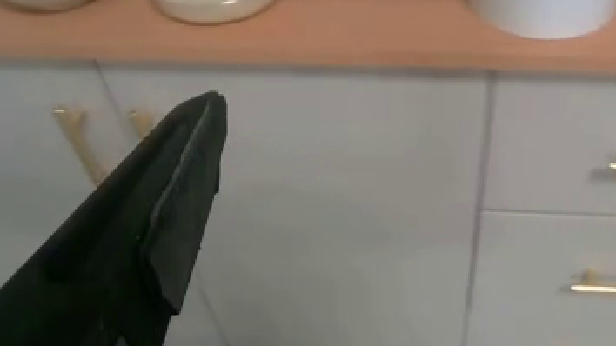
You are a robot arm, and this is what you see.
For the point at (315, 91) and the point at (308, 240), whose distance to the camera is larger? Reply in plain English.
The point at (308, 240) sits farther back.

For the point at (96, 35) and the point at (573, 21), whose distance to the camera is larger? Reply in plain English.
The point at (96, 35) sits farther back.

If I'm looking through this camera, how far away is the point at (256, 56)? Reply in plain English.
I'd estimate 50.7 cm.

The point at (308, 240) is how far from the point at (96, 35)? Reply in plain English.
I'd say 35.3 cm.

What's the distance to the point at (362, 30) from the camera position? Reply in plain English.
About 50.2 cm.

